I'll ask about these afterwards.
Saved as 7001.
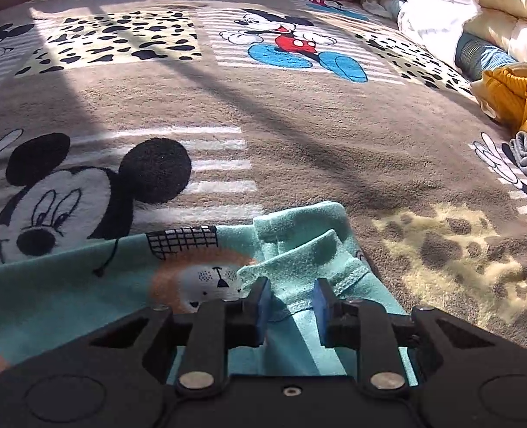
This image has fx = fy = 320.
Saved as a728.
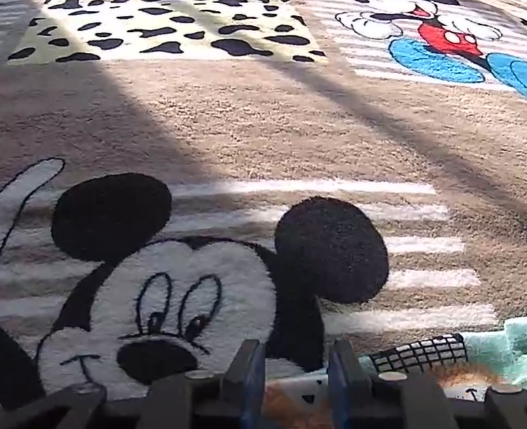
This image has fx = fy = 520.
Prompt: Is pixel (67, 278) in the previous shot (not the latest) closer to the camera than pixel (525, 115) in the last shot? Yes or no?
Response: Yes

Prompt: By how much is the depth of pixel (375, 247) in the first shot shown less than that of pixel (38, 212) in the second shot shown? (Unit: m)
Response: 0.037 m

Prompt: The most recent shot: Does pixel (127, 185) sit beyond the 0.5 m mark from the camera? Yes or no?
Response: No

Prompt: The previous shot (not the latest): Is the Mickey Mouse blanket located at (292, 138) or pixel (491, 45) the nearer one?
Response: The Mickey Mouse blanket located at (292, 138)

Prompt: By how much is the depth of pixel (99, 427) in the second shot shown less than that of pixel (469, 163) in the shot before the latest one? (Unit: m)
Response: 0.237 m

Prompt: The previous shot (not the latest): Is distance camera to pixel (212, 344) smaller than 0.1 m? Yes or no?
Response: Yes

